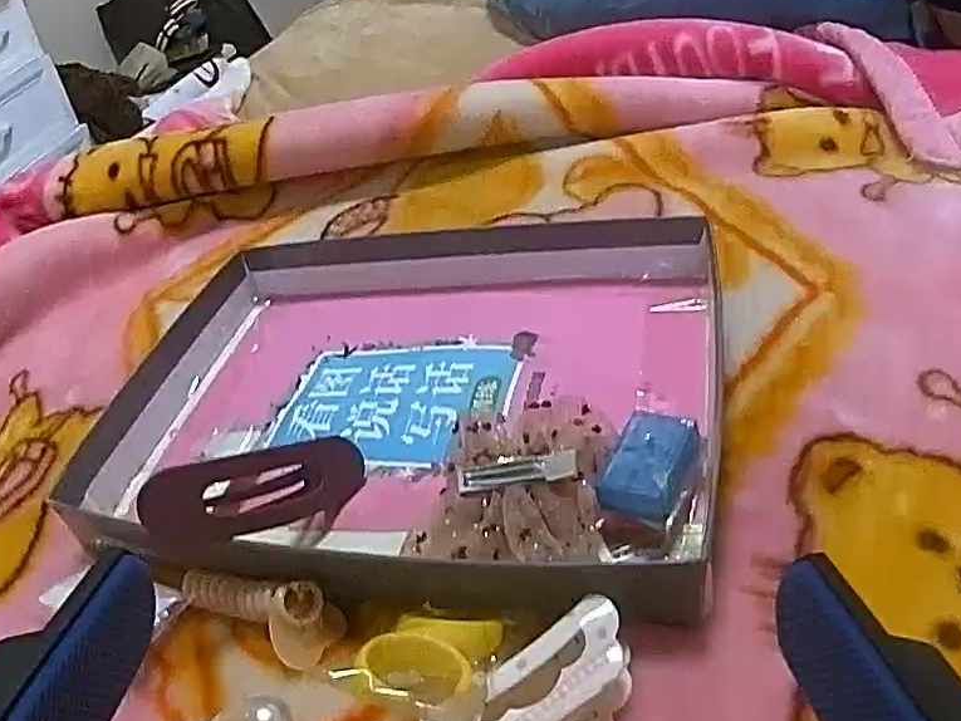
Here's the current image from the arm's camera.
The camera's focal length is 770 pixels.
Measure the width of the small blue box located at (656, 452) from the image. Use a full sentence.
A grasp on the small blue box located at (656, 452) requires a jaw opening of about 0.032 meters.
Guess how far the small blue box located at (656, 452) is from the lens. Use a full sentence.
The z-distance from the camera to the small blue box located at (656, 452) is 0.291 meters.
